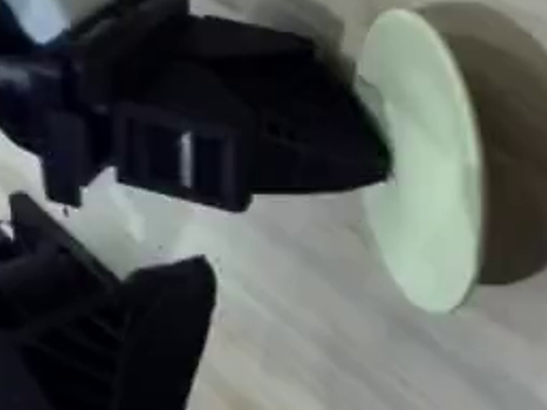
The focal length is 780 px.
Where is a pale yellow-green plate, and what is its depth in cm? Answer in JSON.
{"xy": [424, 208], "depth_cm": 30.0}
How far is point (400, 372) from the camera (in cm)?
37.9
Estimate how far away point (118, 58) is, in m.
0.280
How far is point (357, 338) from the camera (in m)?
0.395
